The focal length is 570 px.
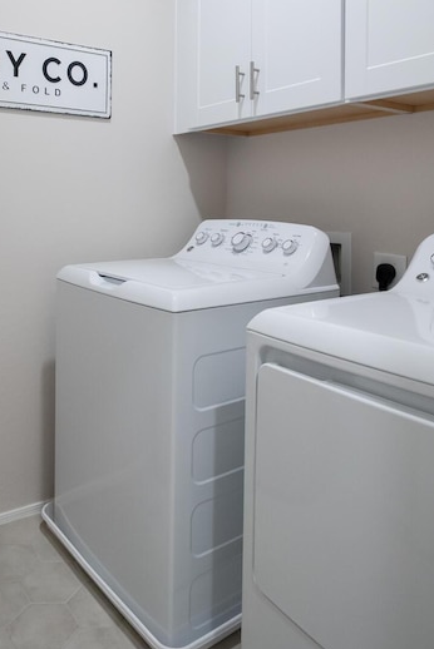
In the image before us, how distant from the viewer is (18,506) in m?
2.06

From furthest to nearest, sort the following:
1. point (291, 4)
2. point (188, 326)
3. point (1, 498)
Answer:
1. point (1, 498)
2. point (291, 4)
3. point (188, 326)

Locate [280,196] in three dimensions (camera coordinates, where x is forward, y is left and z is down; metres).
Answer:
(2.15, -0.24, -0.50)

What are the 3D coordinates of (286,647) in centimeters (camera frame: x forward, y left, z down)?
(115, -12, 57)

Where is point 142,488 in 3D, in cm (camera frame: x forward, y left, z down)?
(150, 19, 40)

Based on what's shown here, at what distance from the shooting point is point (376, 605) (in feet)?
3.15

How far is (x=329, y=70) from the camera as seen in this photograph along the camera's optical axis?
1514mm

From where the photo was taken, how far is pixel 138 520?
1.53m

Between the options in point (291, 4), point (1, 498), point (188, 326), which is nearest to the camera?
point (188, 326)

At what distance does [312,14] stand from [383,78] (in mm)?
327

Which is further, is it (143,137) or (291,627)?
(143,137)

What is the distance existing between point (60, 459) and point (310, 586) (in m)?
1.06

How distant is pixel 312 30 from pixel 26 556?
1819 millimetres

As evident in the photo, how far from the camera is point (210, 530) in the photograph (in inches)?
59.1

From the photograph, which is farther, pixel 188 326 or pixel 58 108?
pixel 58 108

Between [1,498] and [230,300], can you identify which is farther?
[1,498]

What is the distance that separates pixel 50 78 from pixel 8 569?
158 centimetres

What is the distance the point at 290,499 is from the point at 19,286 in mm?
1224

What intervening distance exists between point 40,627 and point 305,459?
1.00 m

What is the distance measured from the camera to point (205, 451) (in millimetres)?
1449

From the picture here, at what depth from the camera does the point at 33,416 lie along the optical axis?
2027 mm

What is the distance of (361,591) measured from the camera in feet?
3.21

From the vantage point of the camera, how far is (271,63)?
1.68 metres
